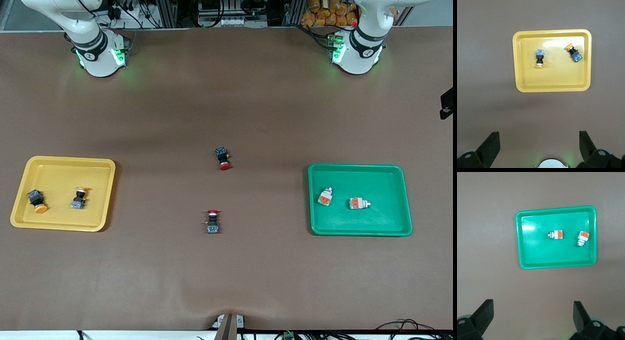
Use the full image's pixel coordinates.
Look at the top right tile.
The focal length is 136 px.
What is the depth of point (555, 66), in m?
0.61
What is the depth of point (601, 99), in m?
0.64
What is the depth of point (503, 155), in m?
0.72
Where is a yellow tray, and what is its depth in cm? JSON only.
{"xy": [555, 78], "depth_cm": 62.6}
